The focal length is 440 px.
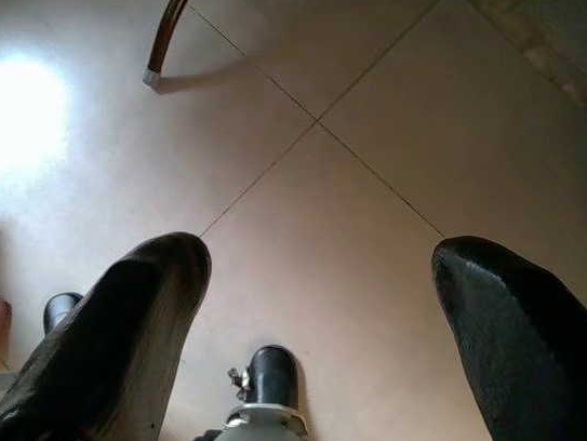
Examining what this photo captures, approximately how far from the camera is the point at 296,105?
68.3 cm

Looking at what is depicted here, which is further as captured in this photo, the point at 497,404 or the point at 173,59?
the point at 173,59

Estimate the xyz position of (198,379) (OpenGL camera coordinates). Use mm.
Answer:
(-138, -230, -634)

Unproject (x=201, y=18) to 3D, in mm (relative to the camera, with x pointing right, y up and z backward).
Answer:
(-148, 326, -686)

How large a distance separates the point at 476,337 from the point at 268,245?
57.9 cm

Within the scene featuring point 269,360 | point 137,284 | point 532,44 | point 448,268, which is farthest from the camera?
point 532,44

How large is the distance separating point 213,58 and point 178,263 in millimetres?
665

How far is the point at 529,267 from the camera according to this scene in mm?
77

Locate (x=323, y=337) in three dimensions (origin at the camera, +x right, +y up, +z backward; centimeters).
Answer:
(4.4, -17.1, -64.7)

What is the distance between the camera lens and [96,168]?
65.8 centimetres

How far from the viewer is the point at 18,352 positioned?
2.072 ft

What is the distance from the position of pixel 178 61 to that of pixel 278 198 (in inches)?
10.66

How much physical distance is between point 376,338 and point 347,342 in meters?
0.043

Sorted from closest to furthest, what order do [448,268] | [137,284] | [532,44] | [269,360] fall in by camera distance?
[137,284]
[448,268]
[269,360]
[532,44]

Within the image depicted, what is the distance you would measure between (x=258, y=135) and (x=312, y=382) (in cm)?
37.8

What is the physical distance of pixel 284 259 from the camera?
0.657 meters

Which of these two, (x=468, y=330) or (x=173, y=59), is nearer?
(x=468, y=330)

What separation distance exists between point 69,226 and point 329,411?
47.2 cm

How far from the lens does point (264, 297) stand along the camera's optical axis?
650 millimetres

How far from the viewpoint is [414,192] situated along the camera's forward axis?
2.225 ft

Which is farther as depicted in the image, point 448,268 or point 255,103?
point 255,103

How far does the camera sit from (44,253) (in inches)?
25.40

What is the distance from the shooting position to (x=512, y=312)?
2.77 inches
